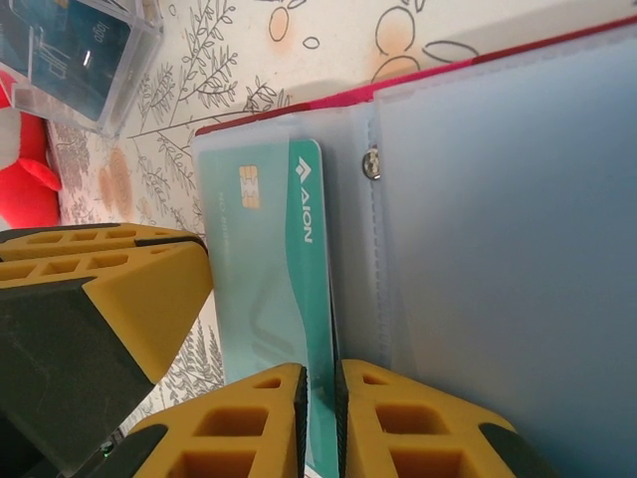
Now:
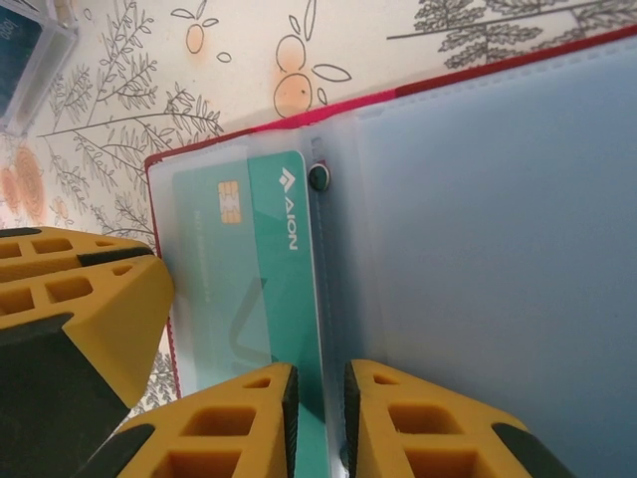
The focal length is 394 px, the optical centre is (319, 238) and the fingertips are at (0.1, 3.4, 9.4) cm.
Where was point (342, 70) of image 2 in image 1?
[467, 46]
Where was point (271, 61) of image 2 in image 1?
[368, 42]
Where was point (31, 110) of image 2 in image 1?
[122, 111]
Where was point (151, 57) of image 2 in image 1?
[232, 49]
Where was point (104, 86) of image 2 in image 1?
[185, 84]
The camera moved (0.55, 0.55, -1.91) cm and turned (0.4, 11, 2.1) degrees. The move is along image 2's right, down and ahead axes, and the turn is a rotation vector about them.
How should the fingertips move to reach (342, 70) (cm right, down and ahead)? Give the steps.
Same point in image 1: (467, 46)
Lens distortion: small
With the camera's turn undone = (467, 46) rotated by (-0.4, -11, -2.1) degrees = (379, 55)
Shift in x = 379 - 342 = 37 px
Pixels from centre = 379 - 319 = 60 px
Depth = (focal length · move right - pixels from centre · move ahead) / shift = (394 · 0.55 - 60 · (-1.91)) / 37 = (216.7 - (-114.6)) / 37 = 331.3 / 37 = 9.0 cm
Right of the camera = (x - centre x) · depth / focal length = (342 - 319) · 9.0 / 394 = 0.5 cm
Down from the camera = (y - centre y) · depth / focal length = (70 - 238) · 9.0 / 394 = -3.8 cm
From the fingertips = (right, down, depth) - fingertips = (0.5, -3.8, 9.0) - (0.1, 3.4, 9.4) = (0.4, -7.2, -0.4) cm
Is that point where the fingertips would close? no
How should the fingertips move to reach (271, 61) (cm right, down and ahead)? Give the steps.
Same point in image 1: (368, 42)
Lens distortion: small
With the camera's turn undone = (368, 42) rotated by (-0.4, -11, -2.1) degrees = (285, 46)
Shift in y = 46 - 61 = -15 px
Pixels from centre = 46 - 238 = -192 px
Depth = (focal length · move down - pixels from centre · move ahead) / shift = (394 · 0.55 - (-192) · (-1.91)) / (-15) = (216.7 - 366.72) / (-15) = -150.02 / (-15) = 10.0 cm
Right of the camera = (x - centre x) · depth / focal length = (271 - 319) · 10.0 / 394 = -1.2 cm
Down from the camera = (y - centre y) · depth / focal length = (61 - 238) · 10.0 / 394 = -4.5 cm
From the fingertips = (right, down, depth) - fingertips = (-1.2, -4.5, 10.0) - (0.1, 3.4, 9.4) = (-1.3, -7.9, 0.6) cm
Is that point where the fingertips would close? no
